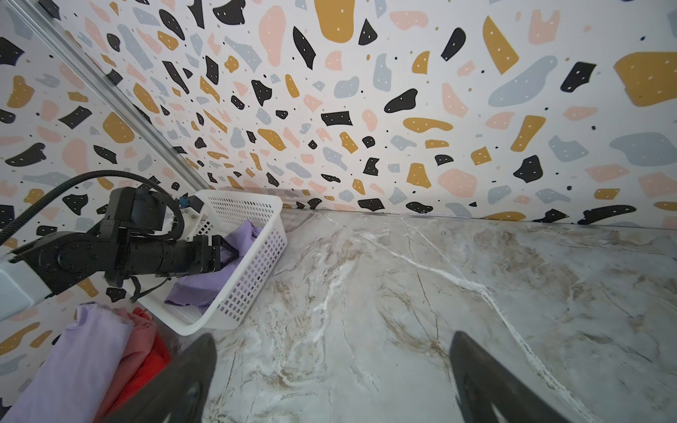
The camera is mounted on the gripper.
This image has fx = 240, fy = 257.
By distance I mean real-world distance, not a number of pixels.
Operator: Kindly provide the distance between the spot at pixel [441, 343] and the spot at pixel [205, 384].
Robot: ~30.7 cm.
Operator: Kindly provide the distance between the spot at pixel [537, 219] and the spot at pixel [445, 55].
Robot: ~28.5 cm.
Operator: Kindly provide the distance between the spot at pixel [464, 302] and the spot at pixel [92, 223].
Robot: ~76.1 cm.
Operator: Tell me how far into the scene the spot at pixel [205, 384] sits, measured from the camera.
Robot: ~8.6 cm.
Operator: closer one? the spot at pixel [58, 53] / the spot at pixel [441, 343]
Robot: The spot at pixel [441, 343].
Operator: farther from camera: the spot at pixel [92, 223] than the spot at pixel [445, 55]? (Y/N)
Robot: Y.
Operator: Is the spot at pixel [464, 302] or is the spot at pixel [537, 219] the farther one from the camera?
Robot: The spot at pixel [537, 219].
